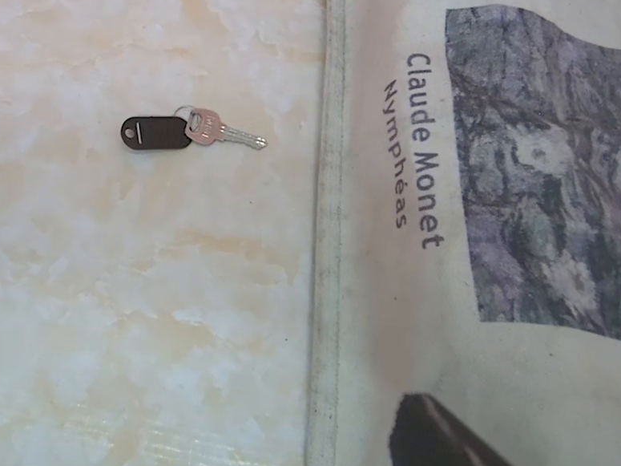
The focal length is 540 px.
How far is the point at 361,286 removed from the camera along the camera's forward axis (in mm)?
327

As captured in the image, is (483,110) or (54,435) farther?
(483,110)

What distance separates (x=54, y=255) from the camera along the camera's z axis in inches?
11.74

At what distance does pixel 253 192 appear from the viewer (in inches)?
13.67

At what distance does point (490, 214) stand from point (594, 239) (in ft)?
0.132

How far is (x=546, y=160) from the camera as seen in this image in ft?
0.988

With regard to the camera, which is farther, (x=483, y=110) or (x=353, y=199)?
(x=353, y=199)

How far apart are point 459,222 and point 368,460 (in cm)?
11.7

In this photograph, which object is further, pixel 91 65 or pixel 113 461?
pixel 91 65

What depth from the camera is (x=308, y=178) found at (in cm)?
36.2

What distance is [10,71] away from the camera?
31.9cm

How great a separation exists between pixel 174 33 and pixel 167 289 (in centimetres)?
17.2

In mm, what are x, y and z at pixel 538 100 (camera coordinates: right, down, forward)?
(112, -68, 323)

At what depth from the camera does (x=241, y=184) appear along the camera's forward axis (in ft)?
1.138

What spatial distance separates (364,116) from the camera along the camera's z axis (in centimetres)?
34.5

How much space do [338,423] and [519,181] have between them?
0.468ft

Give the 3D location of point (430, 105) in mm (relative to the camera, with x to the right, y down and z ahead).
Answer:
(60, -65, 314)

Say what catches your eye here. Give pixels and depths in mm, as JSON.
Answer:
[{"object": "printed canvas tote bag", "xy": [526, 158], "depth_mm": 302}, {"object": "black-headed key", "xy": [159, 134], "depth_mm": 332}]
